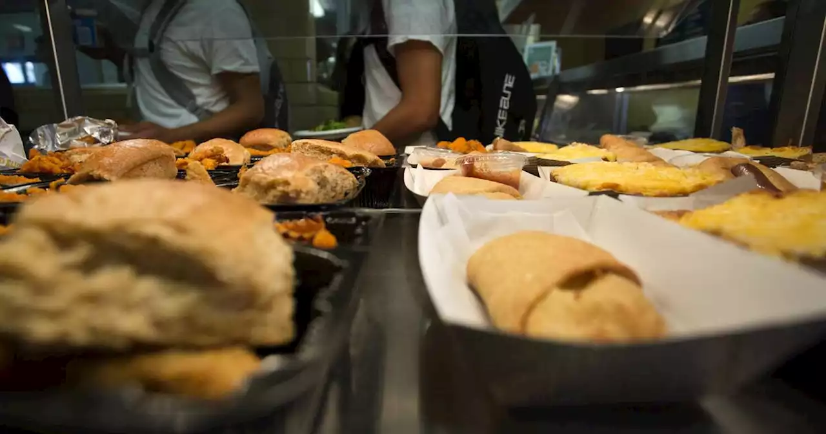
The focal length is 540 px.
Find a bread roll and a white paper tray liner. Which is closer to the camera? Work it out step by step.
Bread roll: at (561, 290), depth ~ 27.0 cm
White paper tray liner: at (526, 183), depth ~ 53.1 cm
Comparison: 27.0 < 53.1
Closer to the camera: bread roll
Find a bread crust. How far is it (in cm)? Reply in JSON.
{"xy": [295, 180], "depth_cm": 42.9}
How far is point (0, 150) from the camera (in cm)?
66.6
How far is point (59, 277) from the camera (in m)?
0.217
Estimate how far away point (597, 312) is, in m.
0.256
